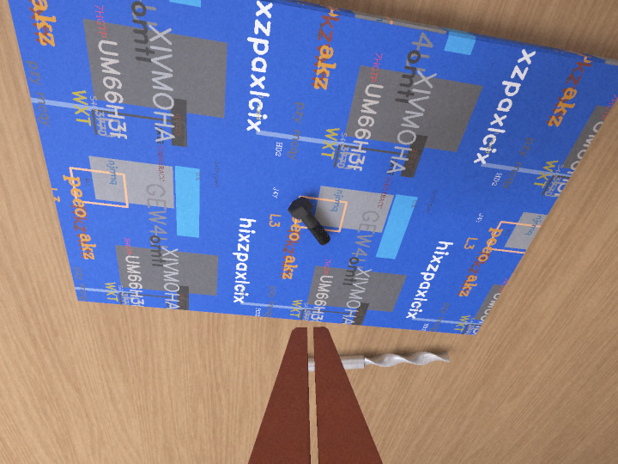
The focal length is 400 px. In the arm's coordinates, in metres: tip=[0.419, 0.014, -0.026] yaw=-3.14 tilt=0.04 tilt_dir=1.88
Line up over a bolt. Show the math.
Bolt: pixel (308, 217)
Spot straight below the gripper: (305, 224)
Error right in the image ≈ 0.002 m
Error up in the image ≈ 0.009 m
Image right, in the arm's axes = (cos(yaw), sin(yaw)) = (cos(-3.14), sin(-3.14)) = (-1.000, -0.002)
Image up, in the arm's axes = (-sin(yaw), cos(yaw)) = (0.002, -1.000)
Move = error right × image right + error up × image up = 0.002 × (-1.000, -0.002) + 0.009 × (0.002, -1.000) = (-0.002, -0.009) m
Target = tip + move = (0.419, 0.014) + (-0.002, -0.009) = (0.417, 0.005) m
Distance to move = √((-0.002)² + (-0.009)²) = 0.009 m
Lined up before moving (within 0.02 m)? 0.009 < 0.02, so yes
